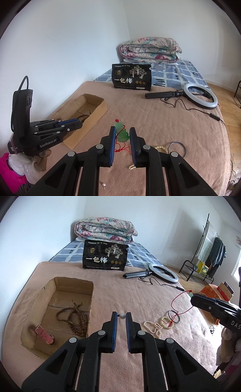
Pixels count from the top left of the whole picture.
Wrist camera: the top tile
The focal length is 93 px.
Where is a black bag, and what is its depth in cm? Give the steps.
Pixel: (131, 77)
Edges: (130, 89), (132, 63)
Apparent size = √((132 - 130)² + (89 - 63)²) = 26 px
Real size ≈ 15.1 cm
Distance = focal length × real size / apparent size = 93 × 15.1 / 26 = 54.0 cm
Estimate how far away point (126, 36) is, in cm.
117.9
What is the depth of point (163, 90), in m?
0.496
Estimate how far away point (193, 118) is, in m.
0.312
